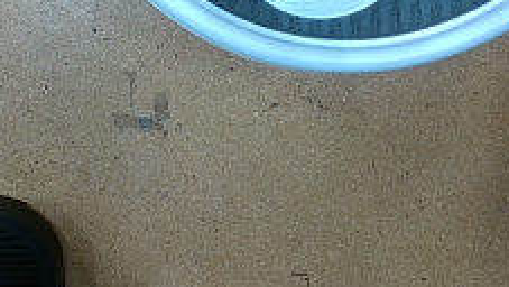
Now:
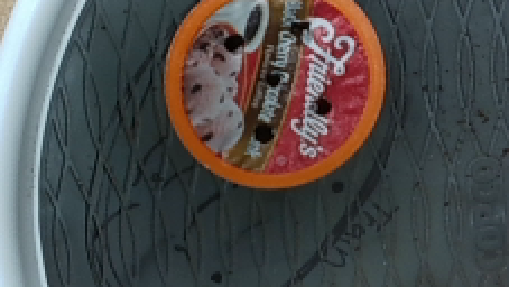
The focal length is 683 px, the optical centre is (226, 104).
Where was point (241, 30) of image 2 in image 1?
out of view
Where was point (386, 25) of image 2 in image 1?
out of view
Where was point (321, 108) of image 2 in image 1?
out of view
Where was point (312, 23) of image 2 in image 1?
out of view
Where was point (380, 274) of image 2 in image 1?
out of view
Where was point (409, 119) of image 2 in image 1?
out of view
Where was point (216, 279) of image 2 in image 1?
out of view
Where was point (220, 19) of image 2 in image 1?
out of view
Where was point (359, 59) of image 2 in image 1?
out of view
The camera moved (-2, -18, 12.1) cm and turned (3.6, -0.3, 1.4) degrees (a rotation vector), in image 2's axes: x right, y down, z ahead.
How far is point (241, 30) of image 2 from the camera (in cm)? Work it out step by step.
Match in image 1: out of view, so can't triangulate
Estimated depth ~ 15.8 cm
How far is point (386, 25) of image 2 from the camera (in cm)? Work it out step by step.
Match in image 1: out of view, so can't triangulate
Estimated depth ~ 19.9 cm
